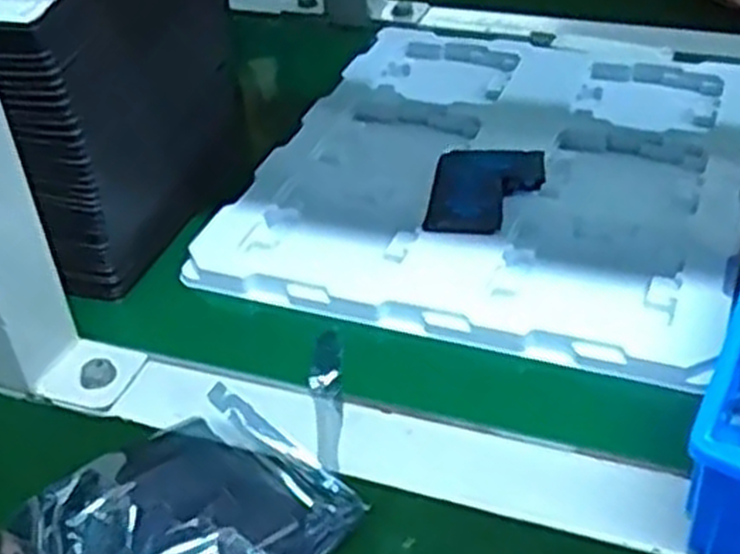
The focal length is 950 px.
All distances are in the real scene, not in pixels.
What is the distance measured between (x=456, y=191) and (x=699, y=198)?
0.137 meters

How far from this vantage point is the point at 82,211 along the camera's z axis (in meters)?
0.474

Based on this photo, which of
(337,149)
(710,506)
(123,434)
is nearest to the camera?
(710,506)

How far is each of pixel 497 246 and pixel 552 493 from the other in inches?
6.31

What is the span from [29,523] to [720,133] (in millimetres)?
459

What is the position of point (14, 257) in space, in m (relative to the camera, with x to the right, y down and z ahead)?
(-0.156, -0.008, 0.421)

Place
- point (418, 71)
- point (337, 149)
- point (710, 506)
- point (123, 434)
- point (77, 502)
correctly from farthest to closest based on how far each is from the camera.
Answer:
point (418, 71) → point (337, 149) → point (123, 434) → point (77, 502) → point (710, 506)

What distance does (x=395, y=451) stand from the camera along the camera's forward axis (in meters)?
0.408

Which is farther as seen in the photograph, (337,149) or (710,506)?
(337,149)

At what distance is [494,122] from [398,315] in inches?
7.83

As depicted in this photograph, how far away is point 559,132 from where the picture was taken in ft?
2.006

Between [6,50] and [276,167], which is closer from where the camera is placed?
[6,50]

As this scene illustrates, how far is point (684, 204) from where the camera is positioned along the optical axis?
21.08 inches

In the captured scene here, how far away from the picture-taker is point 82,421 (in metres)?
0.432

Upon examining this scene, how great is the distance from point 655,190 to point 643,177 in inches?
0.70

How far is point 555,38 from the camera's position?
742mm

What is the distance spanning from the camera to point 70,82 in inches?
16.94

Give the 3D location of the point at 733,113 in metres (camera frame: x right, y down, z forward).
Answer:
(0.236, -0.106, 0.620)

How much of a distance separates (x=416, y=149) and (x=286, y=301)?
6.44 inches

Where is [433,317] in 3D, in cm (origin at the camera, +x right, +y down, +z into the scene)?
(3.1, 2.0, 47.0)

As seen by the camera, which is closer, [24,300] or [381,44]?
[24,300]

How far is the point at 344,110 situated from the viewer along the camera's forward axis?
0.652 meters

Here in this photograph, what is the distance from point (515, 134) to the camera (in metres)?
0.611
